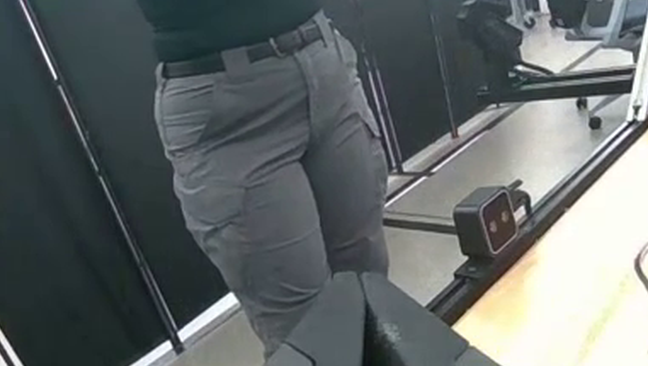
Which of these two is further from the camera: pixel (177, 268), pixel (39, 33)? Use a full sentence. Of the two, pixel (177, 268) and pixel (39, 33), the farther is pixel (177, 268).
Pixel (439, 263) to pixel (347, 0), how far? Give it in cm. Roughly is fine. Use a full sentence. Measured point to point, pixel (439, 263) and pixel (347, 0) are 155 centimeters apart.
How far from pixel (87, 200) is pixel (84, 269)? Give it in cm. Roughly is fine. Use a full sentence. The segment joining pixel (84, 269) and pixel (87, 200) has a length of 27 centimeters.
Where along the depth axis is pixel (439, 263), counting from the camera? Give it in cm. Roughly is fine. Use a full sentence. The estimated depth of pixel (439, 263) from the camera is 246 centimeters.
